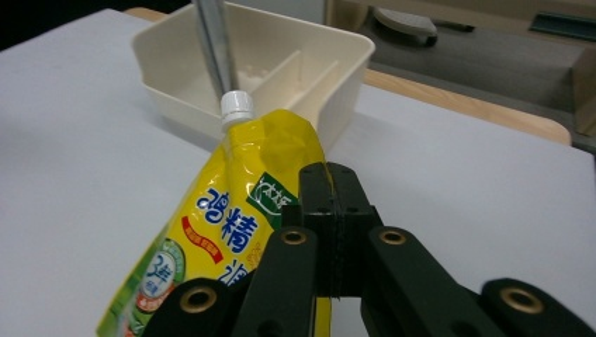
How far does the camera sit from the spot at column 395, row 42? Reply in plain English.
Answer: 1704 mm or so.
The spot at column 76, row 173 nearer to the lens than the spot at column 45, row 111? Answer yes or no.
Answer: Yes
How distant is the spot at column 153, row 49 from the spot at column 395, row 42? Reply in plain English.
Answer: 1638 mm or so.
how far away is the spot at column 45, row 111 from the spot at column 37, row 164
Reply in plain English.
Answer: My estimate is 100 mm.
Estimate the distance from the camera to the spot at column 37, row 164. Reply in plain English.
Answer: 320 mm or so.
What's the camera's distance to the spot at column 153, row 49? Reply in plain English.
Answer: That's 343 mm.
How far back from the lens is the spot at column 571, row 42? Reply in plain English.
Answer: It's 1046 mm away.
